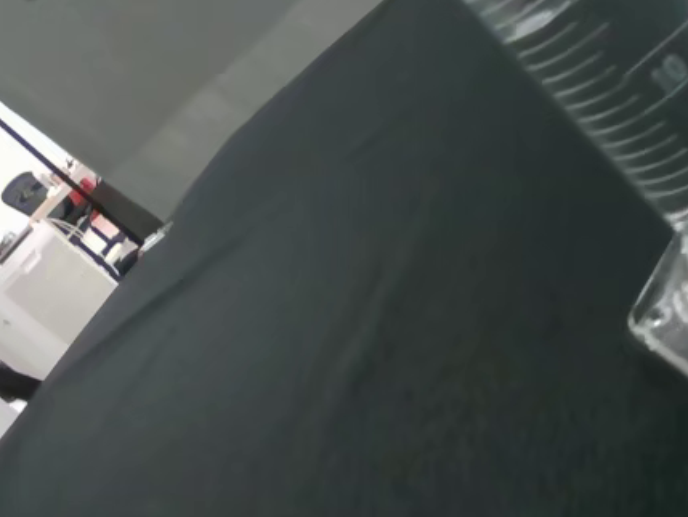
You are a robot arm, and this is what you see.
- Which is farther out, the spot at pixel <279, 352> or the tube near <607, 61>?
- From the camera's viewpoint, the farther of the spot at pixel <279, 352> and the tube near <607, 61> is the spot at pixel <279, 352>.
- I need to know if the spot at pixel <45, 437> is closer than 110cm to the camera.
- Yes
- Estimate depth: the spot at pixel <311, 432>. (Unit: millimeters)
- The distance between the lens and the spot at pixel <311, 432> is 274mm.
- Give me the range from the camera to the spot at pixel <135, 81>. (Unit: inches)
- The z-distance from the camera to the spot at pixel <135, 81> is 81.5in.
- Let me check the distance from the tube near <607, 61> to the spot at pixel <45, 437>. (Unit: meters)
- From the tube near <607, 61> to the spot at pixel <45, 437> it is 0.488m.
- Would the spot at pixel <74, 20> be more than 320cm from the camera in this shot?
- No
